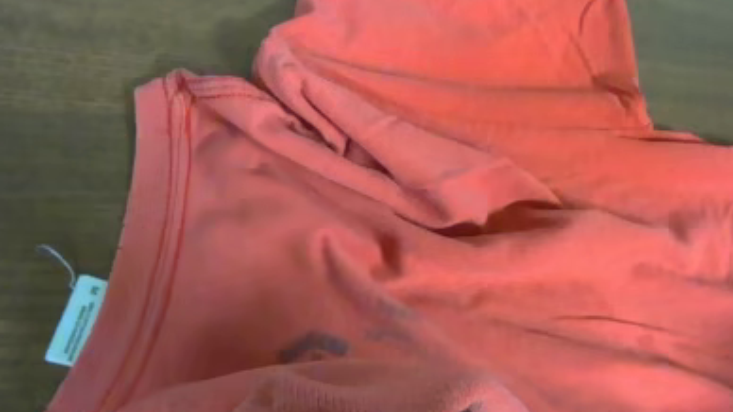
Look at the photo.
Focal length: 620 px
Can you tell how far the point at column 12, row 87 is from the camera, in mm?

253

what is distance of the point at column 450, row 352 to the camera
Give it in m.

0.267

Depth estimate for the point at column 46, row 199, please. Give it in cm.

24.4

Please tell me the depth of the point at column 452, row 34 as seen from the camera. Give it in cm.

31.8

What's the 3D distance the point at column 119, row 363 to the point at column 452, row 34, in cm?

21.7

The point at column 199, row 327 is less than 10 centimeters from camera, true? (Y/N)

N

